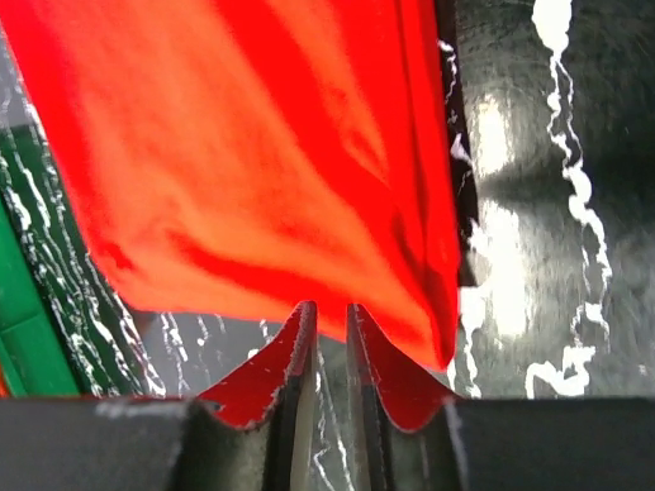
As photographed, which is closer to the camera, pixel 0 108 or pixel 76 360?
pixel 0 108

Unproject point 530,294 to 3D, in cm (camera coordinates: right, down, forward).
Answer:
(7.3, 1.8, 17.7)

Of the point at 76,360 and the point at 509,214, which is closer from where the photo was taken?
the point at 509,214

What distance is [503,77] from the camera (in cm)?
15.6

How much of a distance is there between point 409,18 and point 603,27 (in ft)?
0.190

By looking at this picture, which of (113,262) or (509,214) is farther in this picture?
(113,262)

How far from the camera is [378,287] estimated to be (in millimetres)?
200

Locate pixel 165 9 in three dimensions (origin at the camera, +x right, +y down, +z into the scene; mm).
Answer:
(-70, -102, 214)

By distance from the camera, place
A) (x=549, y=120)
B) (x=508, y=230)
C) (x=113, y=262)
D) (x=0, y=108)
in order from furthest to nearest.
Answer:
(x=0, y=108) → (x=113, y=262) → (x=508, y=230) → (x=549, y=120)

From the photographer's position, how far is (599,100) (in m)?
0.142

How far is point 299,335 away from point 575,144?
10.3cm

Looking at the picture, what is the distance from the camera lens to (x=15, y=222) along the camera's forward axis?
488mm

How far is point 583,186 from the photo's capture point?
153mm

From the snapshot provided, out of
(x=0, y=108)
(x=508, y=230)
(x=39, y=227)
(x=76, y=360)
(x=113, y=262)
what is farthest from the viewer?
(x=76, y=360)

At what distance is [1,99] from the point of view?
0.402m

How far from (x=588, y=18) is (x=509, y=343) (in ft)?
0.378

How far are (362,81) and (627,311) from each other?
0.118 meters

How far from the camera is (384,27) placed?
0.166 metres

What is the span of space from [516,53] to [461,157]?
0.038 m

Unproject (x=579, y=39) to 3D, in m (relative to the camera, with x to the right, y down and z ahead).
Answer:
(0.072, -0.059, 0.139)

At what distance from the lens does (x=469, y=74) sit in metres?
0.162

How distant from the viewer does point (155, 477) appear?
0.037 m

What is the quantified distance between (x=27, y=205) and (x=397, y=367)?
0.462 meters
